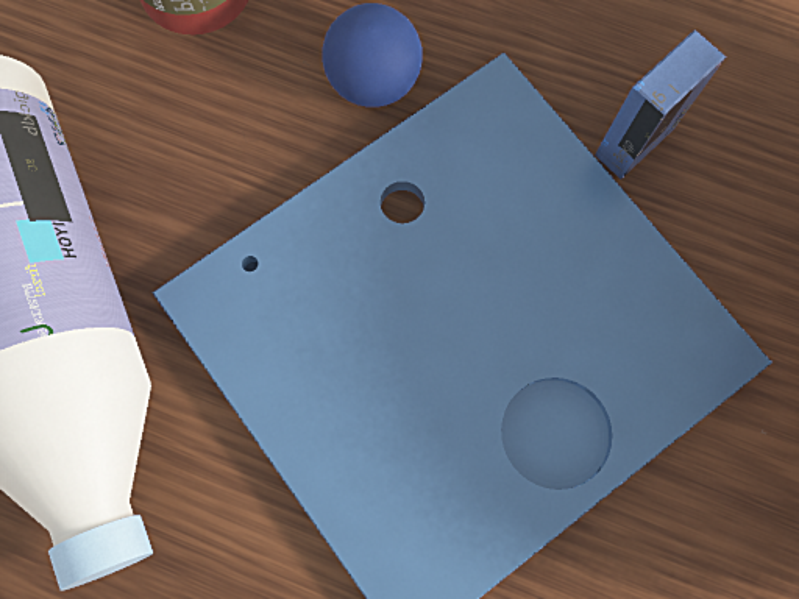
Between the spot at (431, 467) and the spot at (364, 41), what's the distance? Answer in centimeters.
16.0

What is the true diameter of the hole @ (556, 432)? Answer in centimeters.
4.1

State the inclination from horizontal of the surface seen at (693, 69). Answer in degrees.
1

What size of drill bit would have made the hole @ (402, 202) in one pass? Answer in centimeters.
1.8

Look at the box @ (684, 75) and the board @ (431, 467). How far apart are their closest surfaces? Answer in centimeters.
0.4

